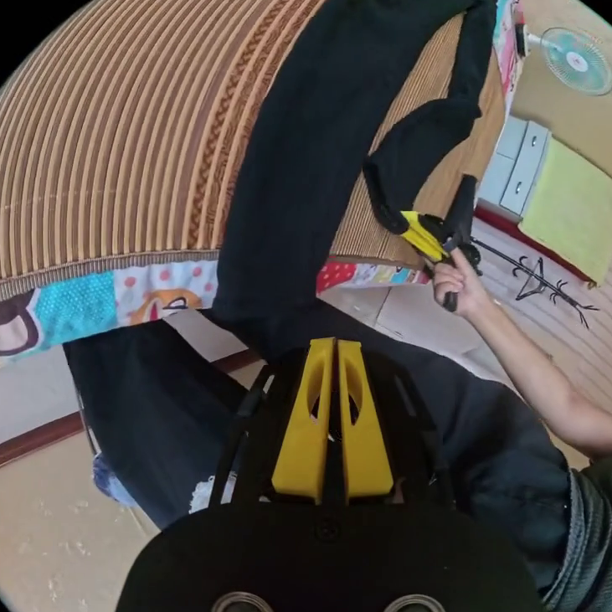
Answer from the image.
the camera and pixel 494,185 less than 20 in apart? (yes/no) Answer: No.
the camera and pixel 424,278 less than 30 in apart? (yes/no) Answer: No.
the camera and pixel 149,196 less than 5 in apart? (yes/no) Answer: No.
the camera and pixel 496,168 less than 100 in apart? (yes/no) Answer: Yes.
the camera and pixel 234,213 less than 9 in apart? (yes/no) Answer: No.
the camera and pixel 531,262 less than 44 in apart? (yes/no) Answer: No.
